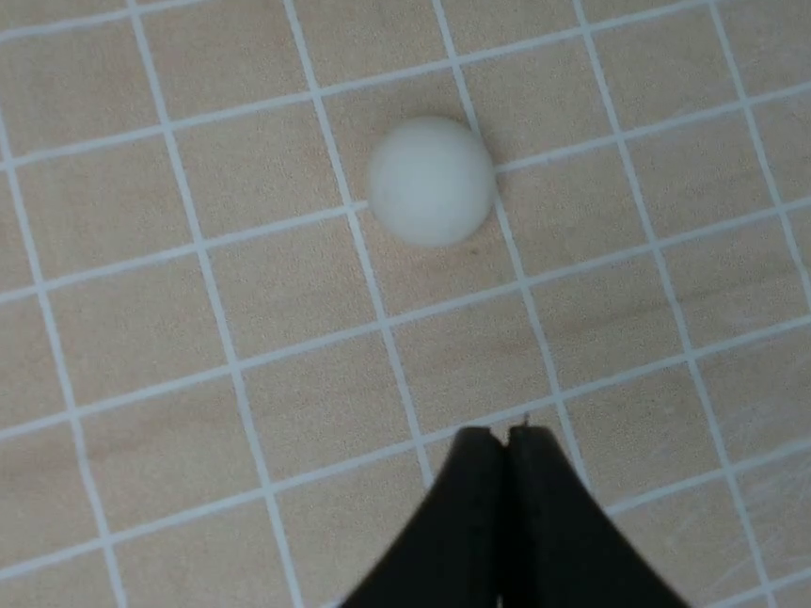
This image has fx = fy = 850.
Query: How far does the plain ball lie from the point of view of this shot? Report lengths in cm.
Result: 24.7 cm
Query: Give me the width of the plain ball, please. Report lengths in cm.
Result: 3.9 cm
